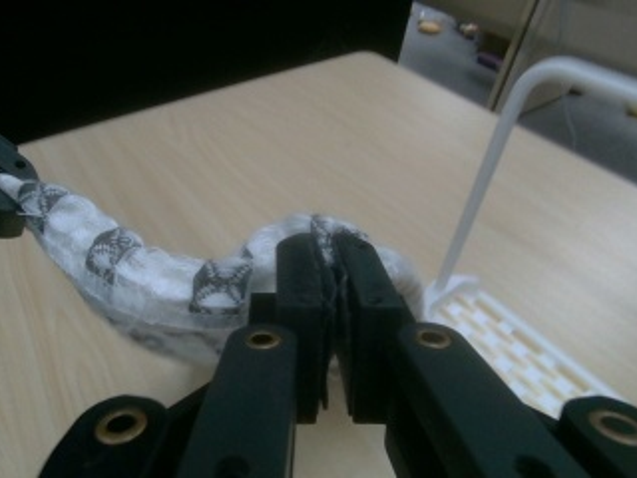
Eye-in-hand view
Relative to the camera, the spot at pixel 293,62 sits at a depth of 1.505 meters.
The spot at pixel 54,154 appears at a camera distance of 0.426 meters.
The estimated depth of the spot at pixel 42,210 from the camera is 0.127 meters.
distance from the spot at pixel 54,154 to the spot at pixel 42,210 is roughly 0.363 meters
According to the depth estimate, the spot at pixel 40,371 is 0.266 meters from the camera.
